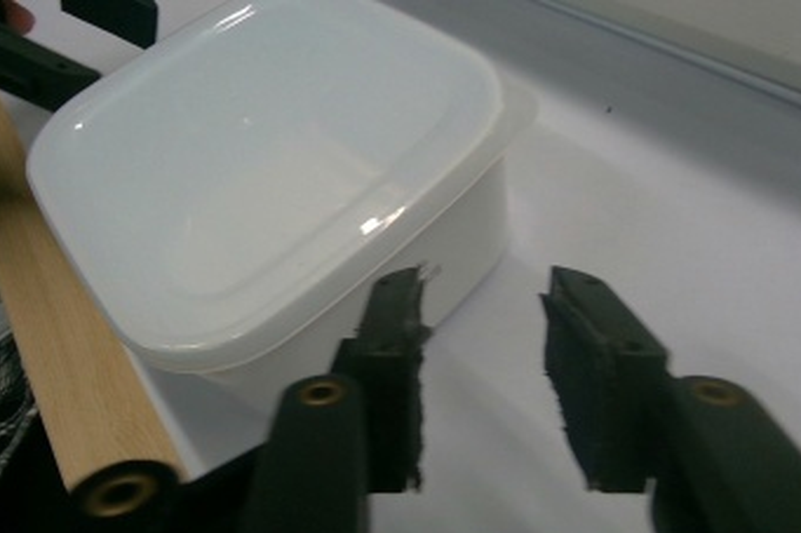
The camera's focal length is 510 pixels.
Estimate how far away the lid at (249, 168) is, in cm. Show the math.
Actual span ≈ 11.3 cm
Endpoints: (87, 285), (437, 35)
Apparent span = √((437 − 87)² + (285 − 35)²) = 430 px
Depth = focal length × actual span / apparent span = 510 × 11.3 / 430 = 13.4 cm
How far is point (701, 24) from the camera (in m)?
0.20
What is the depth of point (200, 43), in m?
0.17
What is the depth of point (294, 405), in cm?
6.8
